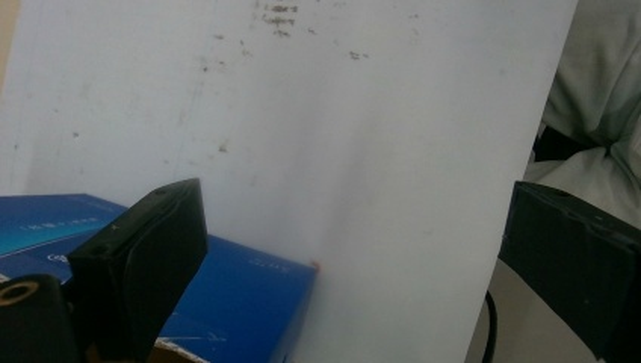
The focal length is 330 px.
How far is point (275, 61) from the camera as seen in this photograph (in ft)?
0.959

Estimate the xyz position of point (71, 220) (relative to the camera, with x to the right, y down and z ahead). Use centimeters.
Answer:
(-18.3, 2.8, 23.9)

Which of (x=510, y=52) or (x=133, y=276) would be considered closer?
(x=133, y=276)

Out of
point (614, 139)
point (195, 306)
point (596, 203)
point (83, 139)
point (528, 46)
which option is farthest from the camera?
point (614, 139)

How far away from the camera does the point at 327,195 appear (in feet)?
0.949

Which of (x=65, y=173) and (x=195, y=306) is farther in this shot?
(x=65, y=173)

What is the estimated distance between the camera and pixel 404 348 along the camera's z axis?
28.3 centimetres

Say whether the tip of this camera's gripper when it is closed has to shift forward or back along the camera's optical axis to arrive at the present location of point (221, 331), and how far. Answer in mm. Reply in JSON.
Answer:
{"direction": "forward", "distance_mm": 59}

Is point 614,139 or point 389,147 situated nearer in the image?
point 389,147

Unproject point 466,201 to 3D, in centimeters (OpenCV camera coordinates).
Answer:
(12.2, 1.7, 27.5)

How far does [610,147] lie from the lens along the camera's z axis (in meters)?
0.428

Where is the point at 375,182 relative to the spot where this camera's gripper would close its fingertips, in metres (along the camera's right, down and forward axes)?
(0.038, -0.007, 0.170)

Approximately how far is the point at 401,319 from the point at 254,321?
0.148m

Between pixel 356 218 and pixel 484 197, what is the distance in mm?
108

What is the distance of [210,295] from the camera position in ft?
0.672

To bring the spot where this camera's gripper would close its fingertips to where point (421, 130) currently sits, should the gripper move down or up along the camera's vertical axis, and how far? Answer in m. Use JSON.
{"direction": "up", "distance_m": 0.051}

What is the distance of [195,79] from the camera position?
0.303 metres

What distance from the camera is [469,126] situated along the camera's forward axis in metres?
0.273

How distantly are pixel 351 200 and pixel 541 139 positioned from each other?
360mm

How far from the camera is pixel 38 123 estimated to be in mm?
326

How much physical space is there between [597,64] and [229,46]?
16.13 inches

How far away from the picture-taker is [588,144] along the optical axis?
0.446 m

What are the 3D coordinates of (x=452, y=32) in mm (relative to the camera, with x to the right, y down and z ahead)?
(110, -125, 273)

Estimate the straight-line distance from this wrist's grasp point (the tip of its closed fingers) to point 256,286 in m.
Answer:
0.144

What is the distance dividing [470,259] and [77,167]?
377 millimetres

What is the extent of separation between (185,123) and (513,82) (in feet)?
0.945

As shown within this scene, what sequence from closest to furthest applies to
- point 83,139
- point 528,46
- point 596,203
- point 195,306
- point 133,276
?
point 133,276 < point 195,306 < point 528,46 < point 83,139 < point 596,203
